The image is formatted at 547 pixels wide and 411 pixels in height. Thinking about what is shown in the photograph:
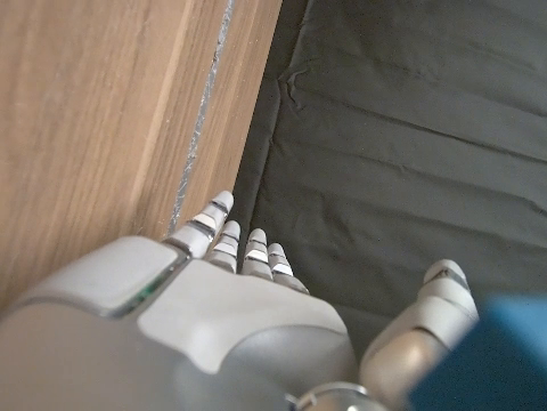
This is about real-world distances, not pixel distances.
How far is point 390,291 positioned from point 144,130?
50.0 cm

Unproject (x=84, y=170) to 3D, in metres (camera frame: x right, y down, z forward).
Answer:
(-0.101, -0.017, 0.144)

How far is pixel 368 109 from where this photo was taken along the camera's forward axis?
532 mm

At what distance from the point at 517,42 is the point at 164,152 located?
28.58 inches

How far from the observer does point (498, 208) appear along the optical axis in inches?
19.66

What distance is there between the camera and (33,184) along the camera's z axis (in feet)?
0.39

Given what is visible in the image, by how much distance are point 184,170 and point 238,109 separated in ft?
0.62

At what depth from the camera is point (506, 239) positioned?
49.4 centimetres

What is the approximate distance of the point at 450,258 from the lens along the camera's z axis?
49.7cm

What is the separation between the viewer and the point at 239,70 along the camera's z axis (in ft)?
1.24

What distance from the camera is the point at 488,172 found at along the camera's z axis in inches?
19.90

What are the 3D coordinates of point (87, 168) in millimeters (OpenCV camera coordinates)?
(-101, -18, 145)

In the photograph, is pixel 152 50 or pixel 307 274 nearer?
pixel 152 50

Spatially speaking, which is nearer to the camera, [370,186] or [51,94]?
[51,94]

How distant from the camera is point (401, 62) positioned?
535mm

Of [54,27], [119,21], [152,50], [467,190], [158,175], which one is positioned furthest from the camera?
[467,190]

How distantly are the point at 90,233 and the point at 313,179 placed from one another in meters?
0.42

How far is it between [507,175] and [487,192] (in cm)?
5.4

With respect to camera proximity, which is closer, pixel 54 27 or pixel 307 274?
pixel 54 27

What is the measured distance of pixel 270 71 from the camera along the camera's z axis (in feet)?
1.81

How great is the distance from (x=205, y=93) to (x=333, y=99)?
340mm

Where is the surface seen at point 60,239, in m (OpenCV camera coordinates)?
(-0.111, 0.017, 0.139)

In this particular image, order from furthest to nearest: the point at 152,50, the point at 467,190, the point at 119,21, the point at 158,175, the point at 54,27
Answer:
the point at 467,190 > the point at 158,175 > the point at 152,50 > the point at 119,21 > the point at 54,27
